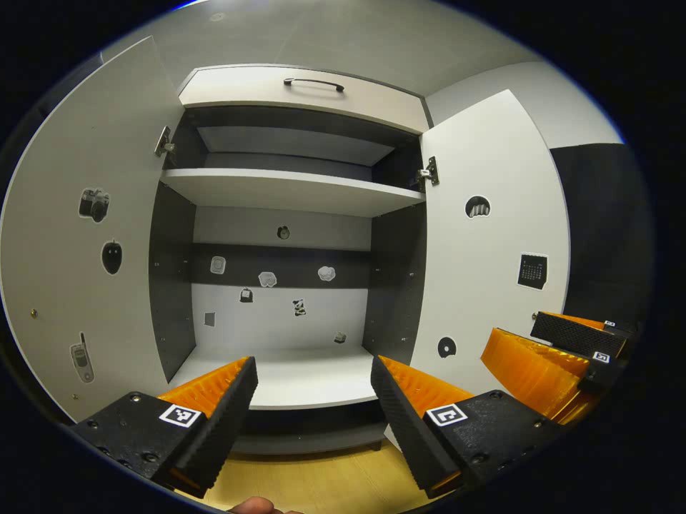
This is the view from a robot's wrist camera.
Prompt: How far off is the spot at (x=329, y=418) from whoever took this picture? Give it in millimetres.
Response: 497 millimetres

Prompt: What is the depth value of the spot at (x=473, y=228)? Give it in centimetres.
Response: 29.5 centimetres

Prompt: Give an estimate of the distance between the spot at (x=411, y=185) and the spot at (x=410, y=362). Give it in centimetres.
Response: 42.2 centimetres

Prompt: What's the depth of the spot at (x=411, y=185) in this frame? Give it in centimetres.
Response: 45.7 centimetres

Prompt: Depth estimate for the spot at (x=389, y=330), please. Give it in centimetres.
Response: 53.8 centimetres

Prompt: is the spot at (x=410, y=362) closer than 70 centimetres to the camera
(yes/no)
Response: Yes

